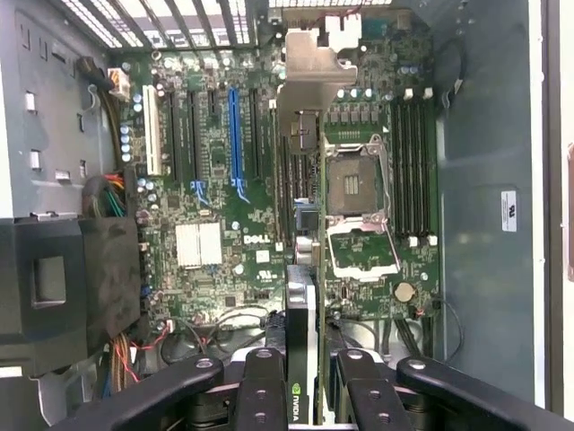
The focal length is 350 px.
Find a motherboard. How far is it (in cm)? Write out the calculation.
Pixel: (224, 189)
Edge pixels: (136, 181), (435, 165)
Apparent size = √((435 - 136)² + (181 - 165)²) = 299 px
Real size ≈ 30.6 cm
Depth = focal length · real size / apparent size = 350 · 30.6 / 299 = 35.8 cm
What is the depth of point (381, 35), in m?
0.359
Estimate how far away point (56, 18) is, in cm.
26.6
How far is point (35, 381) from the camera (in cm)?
22.8
